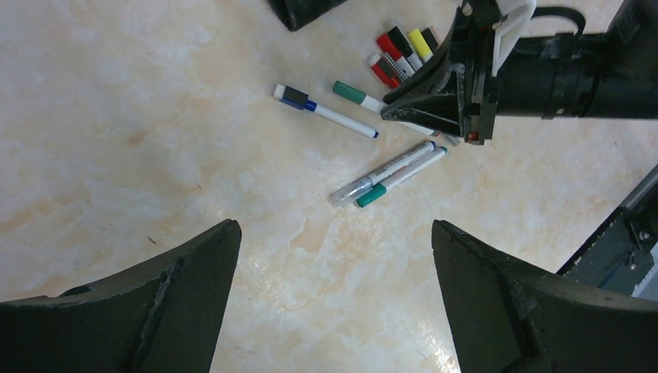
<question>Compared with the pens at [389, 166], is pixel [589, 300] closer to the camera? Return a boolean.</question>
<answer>True</answer>
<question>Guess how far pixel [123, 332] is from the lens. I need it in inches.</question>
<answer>2.7</answer>
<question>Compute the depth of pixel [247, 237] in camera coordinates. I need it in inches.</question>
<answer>11.6</answer>
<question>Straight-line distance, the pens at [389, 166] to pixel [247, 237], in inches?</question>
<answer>6.2</answer>
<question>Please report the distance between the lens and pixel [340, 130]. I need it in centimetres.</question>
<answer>33.4</answer>
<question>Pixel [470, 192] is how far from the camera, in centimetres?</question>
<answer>40.0</answer>
